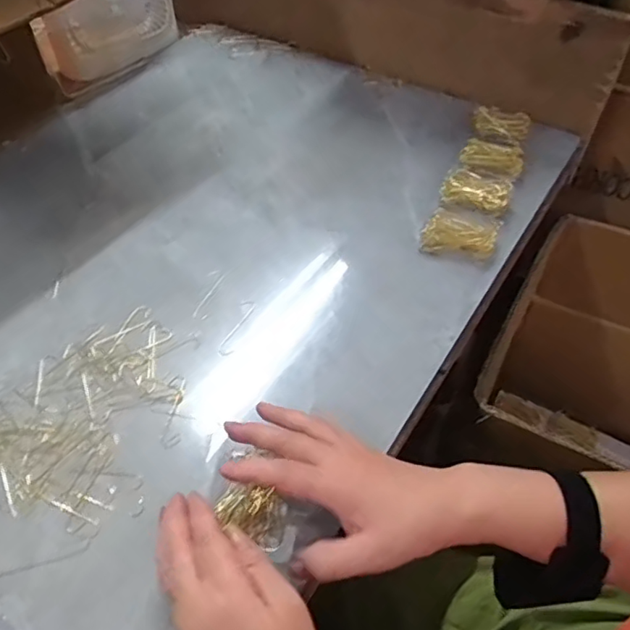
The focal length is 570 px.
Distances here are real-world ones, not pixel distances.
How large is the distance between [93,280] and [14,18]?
0.802 feet

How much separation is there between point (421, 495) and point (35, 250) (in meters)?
0.469

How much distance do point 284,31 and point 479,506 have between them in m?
0.789

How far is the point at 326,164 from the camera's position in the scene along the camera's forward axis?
694mm

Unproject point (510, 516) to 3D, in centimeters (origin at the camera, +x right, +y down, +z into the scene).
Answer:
(12.4, 12.8, 36.4)

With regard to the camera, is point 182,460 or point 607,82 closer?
point 182,460

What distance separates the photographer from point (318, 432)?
16.23 inches

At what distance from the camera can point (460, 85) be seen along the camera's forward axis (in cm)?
81.0

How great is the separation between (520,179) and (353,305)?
27.7 centimetres

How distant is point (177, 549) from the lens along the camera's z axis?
35.3 cm

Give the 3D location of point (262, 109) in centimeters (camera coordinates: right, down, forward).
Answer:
(-7.1, -27.7, 77.4)

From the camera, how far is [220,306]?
0.544 meters

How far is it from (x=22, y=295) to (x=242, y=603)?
0.392 metres

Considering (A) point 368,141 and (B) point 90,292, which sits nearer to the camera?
(B) point 90,292

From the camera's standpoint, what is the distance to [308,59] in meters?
0.866

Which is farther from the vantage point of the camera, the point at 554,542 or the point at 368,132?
the point at 368,132

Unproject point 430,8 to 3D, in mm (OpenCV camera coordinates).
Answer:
(152, -403, 753)

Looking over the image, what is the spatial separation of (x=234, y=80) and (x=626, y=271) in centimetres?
59.6

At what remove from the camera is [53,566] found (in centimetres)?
39.0

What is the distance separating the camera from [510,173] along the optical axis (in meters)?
0.660

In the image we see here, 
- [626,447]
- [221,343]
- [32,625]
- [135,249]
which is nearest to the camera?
[32,625]

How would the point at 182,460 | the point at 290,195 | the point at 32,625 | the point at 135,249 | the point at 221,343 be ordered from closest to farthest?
the point at 32,625, the point at 182,460, the point at 221,343, the point at 135,249, the point at 290,195

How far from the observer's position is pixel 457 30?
75.3cm
